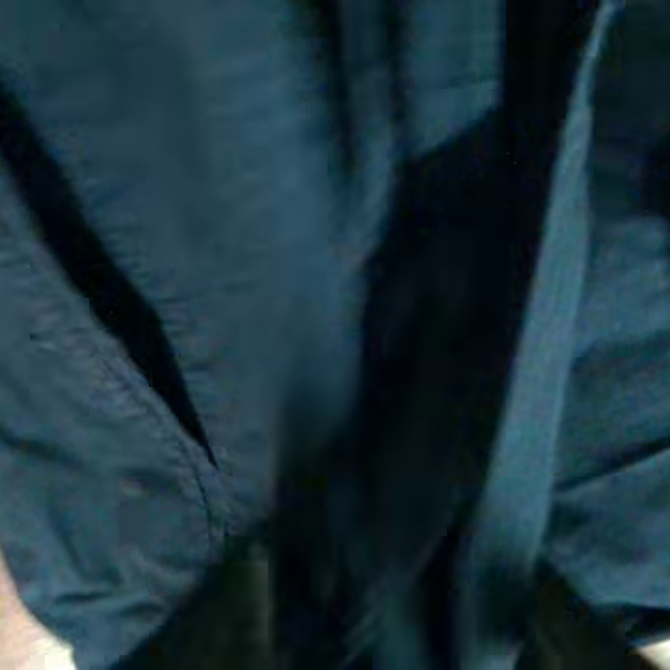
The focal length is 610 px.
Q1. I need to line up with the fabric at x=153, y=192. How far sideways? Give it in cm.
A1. left: 7.9 cm

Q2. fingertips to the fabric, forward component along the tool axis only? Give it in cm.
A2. about 13.1 cm

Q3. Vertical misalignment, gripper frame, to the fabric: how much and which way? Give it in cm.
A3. up: 2.7 cm

